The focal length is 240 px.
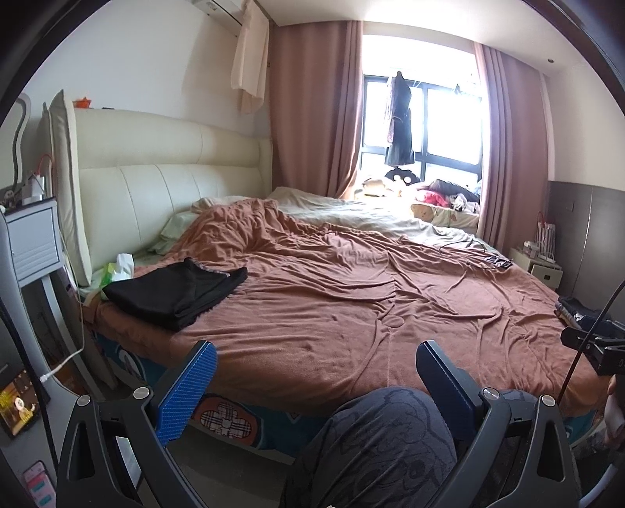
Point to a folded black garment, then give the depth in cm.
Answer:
(176, 291), 50.3 cm

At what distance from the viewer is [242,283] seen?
661 millimetres

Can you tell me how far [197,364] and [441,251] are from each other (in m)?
1.15

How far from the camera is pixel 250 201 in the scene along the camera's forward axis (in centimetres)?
125.3

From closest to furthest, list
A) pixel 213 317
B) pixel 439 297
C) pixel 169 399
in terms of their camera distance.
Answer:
pixel 169 399
pixel 213 317
pixel 439 297

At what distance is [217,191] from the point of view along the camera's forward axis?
1265 millimetres

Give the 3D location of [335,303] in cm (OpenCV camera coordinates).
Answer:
(5.1, 7.8, 58.8)

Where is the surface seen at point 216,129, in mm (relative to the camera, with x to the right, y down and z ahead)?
(-631, -918, 1258)

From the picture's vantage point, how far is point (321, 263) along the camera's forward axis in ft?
2.90

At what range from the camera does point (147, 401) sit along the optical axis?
0.06 metres

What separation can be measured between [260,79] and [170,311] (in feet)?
6.07

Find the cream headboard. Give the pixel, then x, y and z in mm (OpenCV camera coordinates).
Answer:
[156,184], at (-688, -380, 830)

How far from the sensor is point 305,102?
1.65 metres

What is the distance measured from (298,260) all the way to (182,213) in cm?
57.7

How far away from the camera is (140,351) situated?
40.4 centimetres

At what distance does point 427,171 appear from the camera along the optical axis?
2.40 meters

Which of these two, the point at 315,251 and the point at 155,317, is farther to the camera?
the point at 315,251

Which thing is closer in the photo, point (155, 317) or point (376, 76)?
point (155, 317)

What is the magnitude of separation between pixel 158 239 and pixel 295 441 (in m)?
0.93
